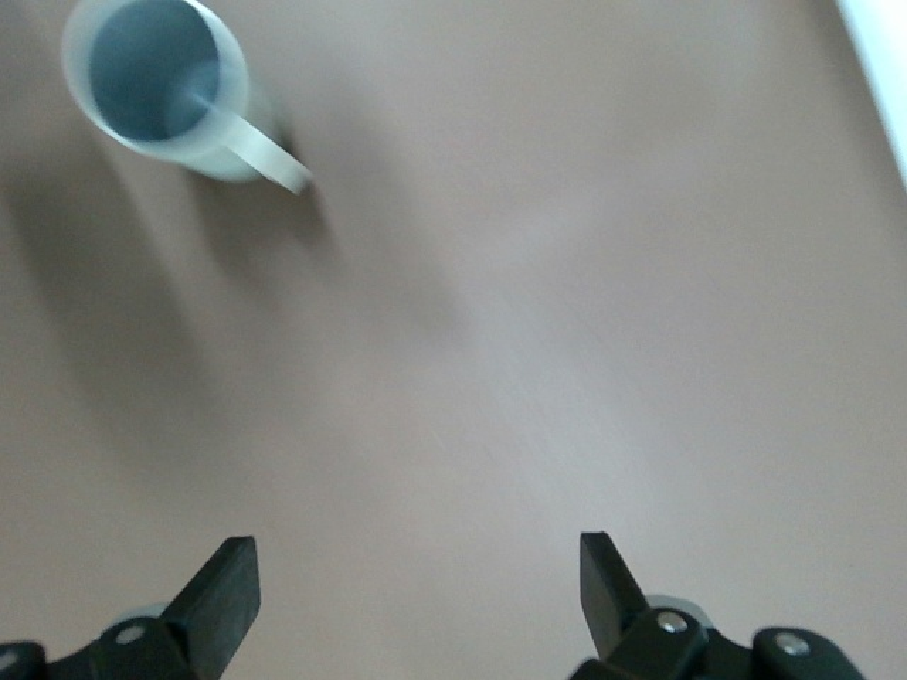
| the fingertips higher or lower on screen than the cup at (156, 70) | lower |
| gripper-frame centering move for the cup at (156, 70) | left: 17 centimeters; up: 20 centimeters |
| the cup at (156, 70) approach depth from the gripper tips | 19 centimeters |
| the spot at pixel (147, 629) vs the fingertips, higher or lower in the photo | lower |
